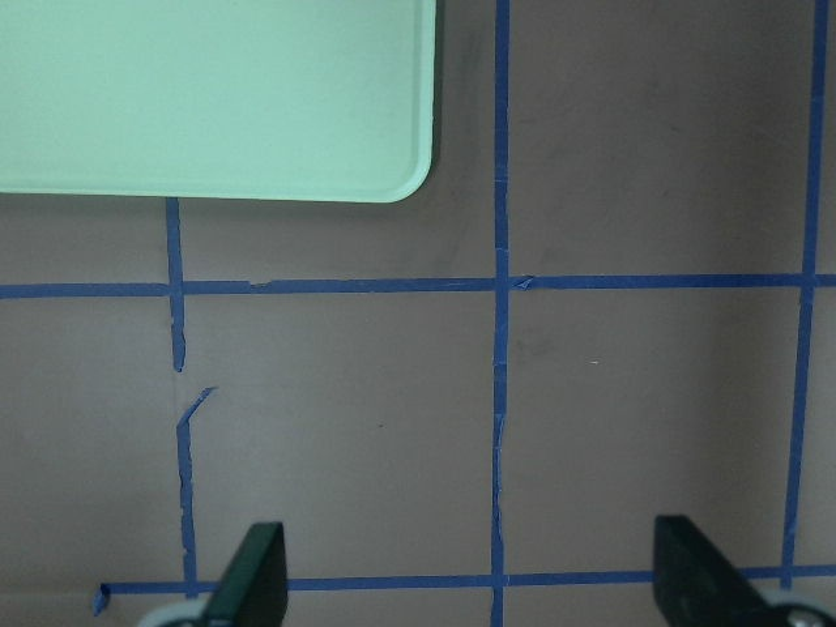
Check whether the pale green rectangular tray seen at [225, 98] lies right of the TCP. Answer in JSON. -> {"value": false}
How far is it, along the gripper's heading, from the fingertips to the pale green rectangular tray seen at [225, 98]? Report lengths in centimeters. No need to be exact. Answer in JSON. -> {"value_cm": 29}
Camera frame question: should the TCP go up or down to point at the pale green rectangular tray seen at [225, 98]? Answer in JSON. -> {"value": "up"}
